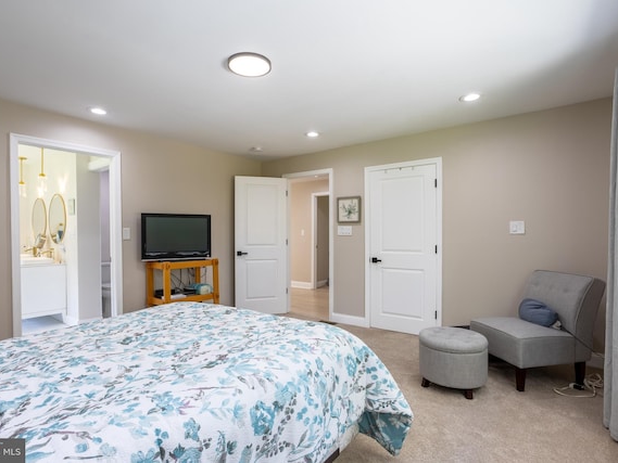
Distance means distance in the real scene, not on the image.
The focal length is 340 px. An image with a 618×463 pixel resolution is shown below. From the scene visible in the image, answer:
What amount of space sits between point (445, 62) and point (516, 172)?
1.66 metres

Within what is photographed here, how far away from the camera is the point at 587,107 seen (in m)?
3.03

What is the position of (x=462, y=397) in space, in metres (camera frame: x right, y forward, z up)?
(1.10, 2.47, -1.20)

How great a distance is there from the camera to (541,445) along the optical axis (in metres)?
1.92

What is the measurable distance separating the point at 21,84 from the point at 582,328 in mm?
4597

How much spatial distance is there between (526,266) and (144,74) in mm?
3689

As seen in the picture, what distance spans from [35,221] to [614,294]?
263 inches

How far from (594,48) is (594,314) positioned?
1890 millimetres

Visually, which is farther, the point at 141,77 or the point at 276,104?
the point at 276,104

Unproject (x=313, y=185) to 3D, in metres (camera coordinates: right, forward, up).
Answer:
(0.09, 7.40, 1.00)

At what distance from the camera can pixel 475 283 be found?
358cm

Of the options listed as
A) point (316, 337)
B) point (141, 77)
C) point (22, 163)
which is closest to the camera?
point (316, 337)

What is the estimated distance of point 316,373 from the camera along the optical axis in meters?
1.35

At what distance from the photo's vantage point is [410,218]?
3.97 meters

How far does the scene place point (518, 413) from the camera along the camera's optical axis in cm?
224

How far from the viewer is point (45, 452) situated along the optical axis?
0.73 m

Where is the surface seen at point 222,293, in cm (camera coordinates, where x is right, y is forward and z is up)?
(-122, 466, -87)

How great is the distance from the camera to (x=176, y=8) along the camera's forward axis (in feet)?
5.45

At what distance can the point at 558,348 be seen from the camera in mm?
2563

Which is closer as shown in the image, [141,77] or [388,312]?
[141,77]

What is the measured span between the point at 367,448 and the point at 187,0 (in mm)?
2513

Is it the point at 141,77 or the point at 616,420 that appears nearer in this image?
the point at 616,420

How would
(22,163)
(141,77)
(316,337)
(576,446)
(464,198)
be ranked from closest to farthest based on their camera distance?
(316,337) → (576,446) → (141,77) → (464,198) → (22,163)
